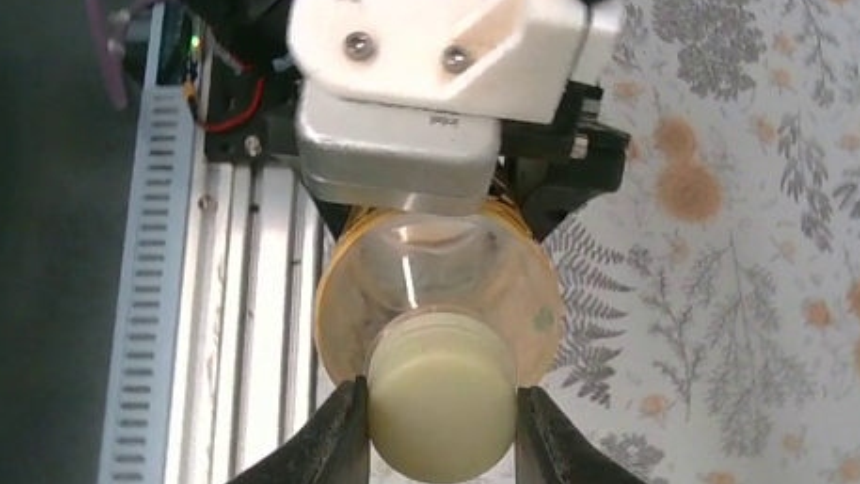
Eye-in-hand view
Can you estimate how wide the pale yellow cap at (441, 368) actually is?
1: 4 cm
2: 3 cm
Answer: 2: 3 cm
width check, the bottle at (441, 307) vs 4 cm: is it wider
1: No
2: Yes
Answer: 2: Yes
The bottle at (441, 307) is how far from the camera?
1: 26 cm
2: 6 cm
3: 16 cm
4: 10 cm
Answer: 3: 16 cm
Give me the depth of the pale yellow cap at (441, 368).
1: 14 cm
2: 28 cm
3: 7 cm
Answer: 1: 14 cm
